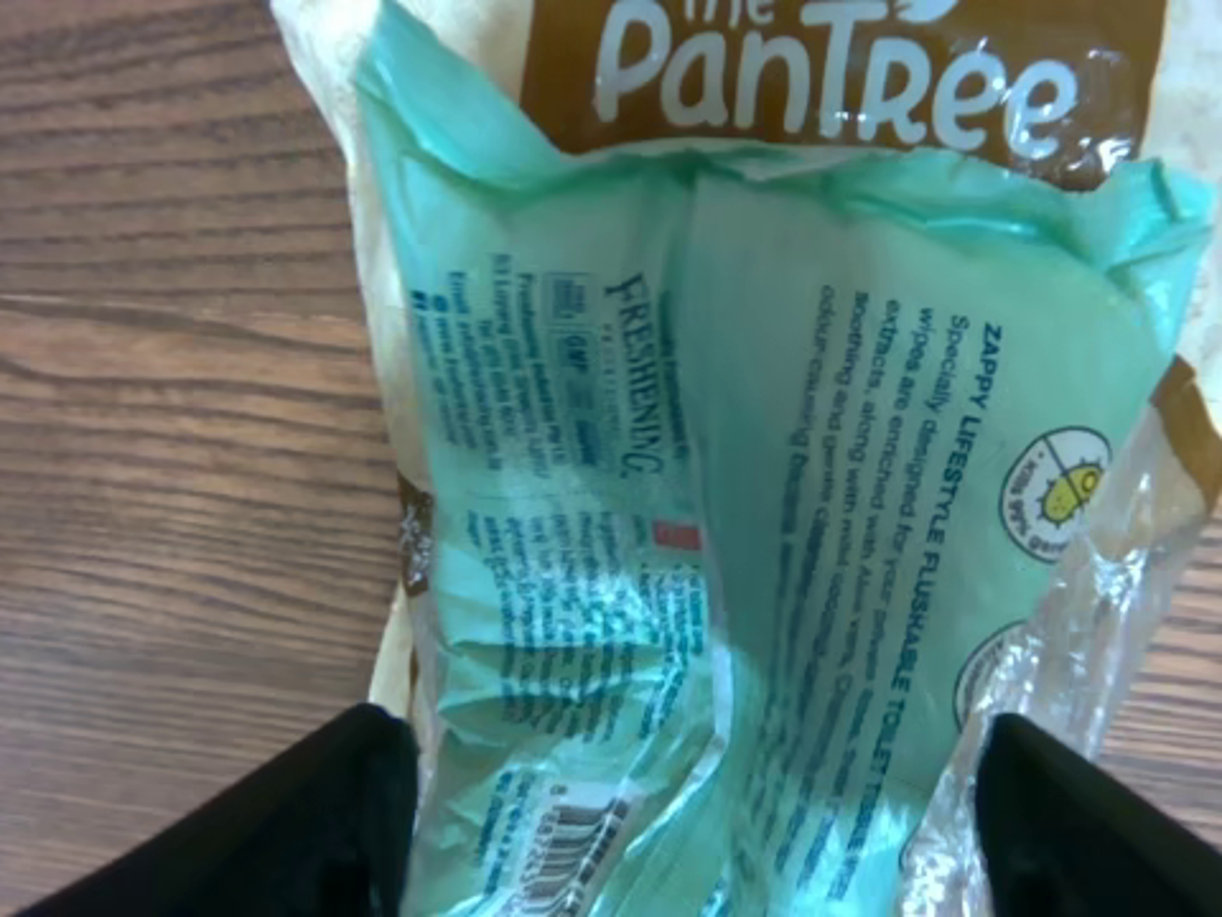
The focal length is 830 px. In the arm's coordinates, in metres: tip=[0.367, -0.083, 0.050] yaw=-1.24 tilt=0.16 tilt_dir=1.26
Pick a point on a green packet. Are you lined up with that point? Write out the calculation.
Green packet: at (793, 365)
Going straight down, the gripper lands at: (685, 714)
Gap right in the image: about 0.011 m
Gap up in the image: about 0.046 m
Image right, in the arm's axes = (cos(yaw), sin(yaw)) = (cos(-1.24), sin(-1.24)) = (0.325, -0.946)
Image up, in the arm's axes = (-sin(yaw), cos(yaw)) = (0.946, 0.325)
Move = gap right * image right + gap up * image up = 0.011 * (0.325, -0.946) + 0.046 * (0.946, 0.325) = (0.047, 0.005) m
Goal = tip + move = (0.367, -0.083) + (0.047, 0.005) = (0.414, -0.078) m
Length of the move = sqrt(0.047^2 + 0.005^2) = 0.047 m
Lined up (within 0.02 m)? 0.047 >= 0.02, so no
